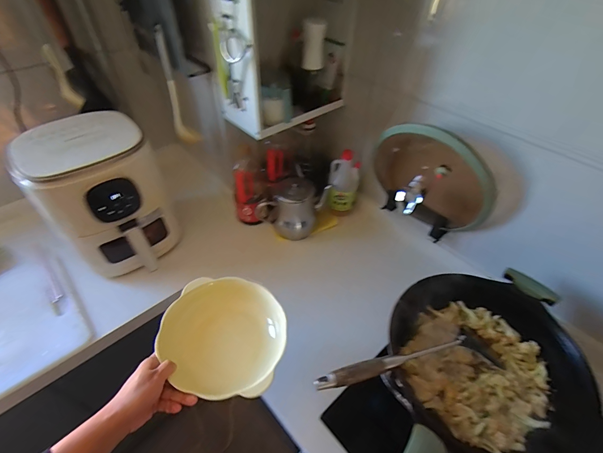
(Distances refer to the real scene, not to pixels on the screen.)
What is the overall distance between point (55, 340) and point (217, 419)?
0.804 m

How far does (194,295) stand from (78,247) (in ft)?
1.225

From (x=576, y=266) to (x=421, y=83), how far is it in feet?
1.828

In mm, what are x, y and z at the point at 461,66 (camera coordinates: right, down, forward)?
(384, -383, 745)

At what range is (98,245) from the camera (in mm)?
732

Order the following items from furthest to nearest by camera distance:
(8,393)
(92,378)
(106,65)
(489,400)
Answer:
1. (106,65)
2. (92,378)
3. (8,393)
4. (489,400)

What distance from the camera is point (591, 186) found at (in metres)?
0.686

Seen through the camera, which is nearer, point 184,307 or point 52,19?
point 184,307

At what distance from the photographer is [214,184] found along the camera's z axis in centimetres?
103.1

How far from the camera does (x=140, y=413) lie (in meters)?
0.429

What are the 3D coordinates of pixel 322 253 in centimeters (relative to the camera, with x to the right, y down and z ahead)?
(6.0, 7.7, 89.6)

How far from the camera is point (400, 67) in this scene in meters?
0.768

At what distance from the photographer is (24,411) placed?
69.0 centimetres

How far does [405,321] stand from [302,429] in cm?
40.4

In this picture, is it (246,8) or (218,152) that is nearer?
(246,8)

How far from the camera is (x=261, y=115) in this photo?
0.716m

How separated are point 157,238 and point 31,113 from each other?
20.92 inches

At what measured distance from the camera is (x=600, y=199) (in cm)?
67.6

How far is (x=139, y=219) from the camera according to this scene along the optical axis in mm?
748

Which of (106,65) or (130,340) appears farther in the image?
(106,65)

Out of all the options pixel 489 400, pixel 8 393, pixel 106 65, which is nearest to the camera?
pixel 489 400

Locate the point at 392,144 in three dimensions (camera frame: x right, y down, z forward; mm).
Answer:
(244, -221, 835)

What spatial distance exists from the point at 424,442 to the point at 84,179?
752 mm
